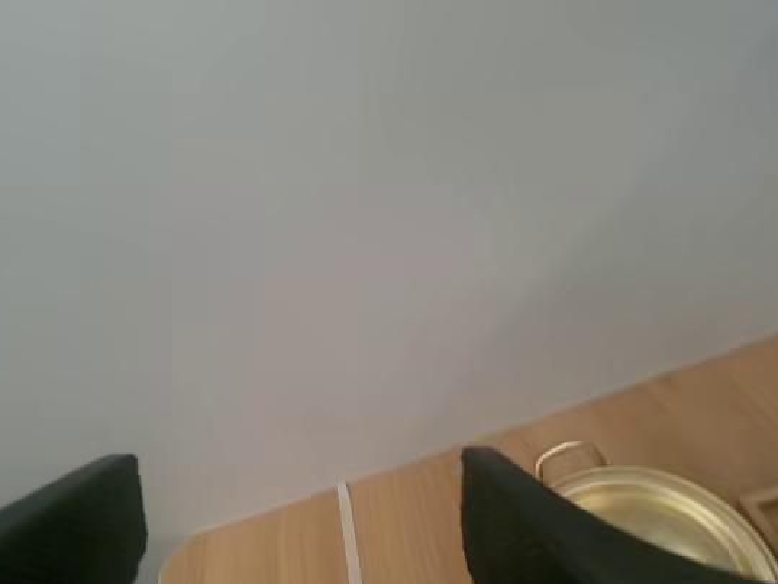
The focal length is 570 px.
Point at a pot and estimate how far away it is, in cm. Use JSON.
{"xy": [655, 506], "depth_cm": 39.4}
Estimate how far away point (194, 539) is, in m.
0.613
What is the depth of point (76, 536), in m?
0.093
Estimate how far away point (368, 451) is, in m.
0.562
